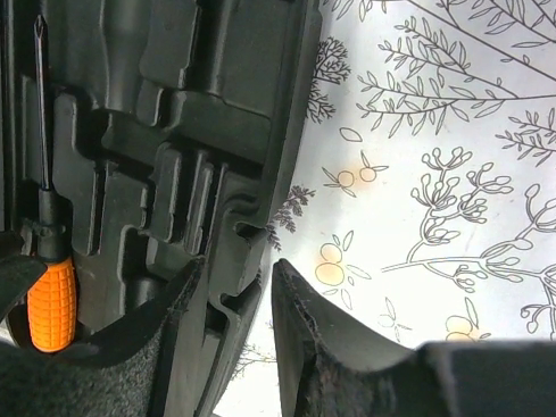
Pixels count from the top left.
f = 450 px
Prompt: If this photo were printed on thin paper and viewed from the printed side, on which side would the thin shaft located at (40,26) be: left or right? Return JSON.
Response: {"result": "left"}

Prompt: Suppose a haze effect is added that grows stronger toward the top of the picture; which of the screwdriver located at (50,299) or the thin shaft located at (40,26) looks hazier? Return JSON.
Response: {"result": "the thin shaft"}

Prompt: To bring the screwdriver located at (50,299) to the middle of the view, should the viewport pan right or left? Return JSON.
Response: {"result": "left"}

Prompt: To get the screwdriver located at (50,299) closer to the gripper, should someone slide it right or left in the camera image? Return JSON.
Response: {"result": "right"}

